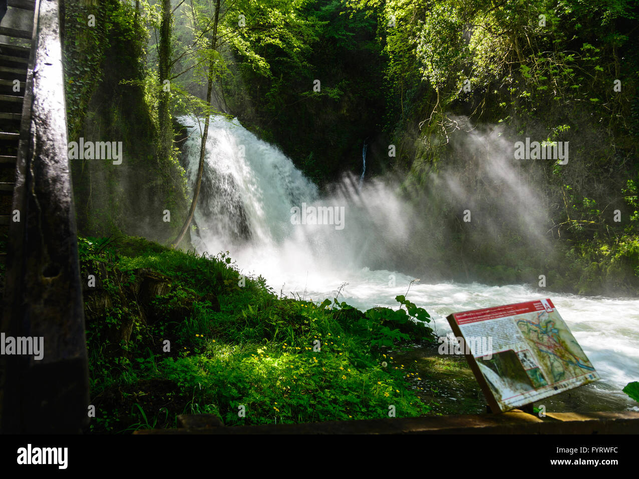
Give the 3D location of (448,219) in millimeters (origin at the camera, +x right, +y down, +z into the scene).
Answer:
(4451, -674, 12042)

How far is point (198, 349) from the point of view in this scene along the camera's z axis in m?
3.93

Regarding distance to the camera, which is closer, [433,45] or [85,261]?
[85,261]

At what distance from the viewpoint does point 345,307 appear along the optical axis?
20.4 ft

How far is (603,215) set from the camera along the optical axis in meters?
8.63

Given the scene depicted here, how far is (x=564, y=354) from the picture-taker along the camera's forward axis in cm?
212

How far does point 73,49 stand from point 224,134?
24.3 ft

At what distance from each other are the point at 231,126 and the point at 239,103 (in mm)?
3488

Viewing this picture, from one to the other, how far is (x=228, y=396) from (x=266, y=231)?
11168mm

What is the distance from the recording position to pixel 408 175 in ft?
43.7

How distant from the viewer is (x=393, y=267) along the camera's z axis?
13939 millimetres

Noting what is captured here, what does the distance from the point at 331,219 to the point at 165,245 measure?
766 centimetres

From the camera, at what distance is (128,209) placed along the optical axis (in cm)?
1026

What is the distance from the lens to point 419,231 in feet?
42.4

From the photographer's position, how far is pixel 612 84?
8377 mm

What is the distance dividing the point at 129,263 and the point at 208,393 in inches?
119

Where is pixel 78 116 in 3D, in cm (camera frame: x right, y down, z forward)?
(-521, -267, 750)

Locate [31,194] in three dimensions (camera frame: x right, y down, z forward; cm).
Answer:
(-119, -19, 143)

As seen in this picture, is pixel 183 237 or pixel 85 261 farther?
pixel 183 237

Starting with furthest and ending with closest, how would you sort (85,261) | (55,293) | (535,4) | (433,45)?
(433,45) → (535,4) → (85,261) → (55,293)

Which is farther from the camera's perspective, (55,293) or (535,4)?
(535,4)

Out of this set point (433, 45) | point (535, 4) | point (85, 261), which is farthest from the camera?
point (433, 45)

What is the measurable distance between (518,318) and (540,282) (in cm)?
899
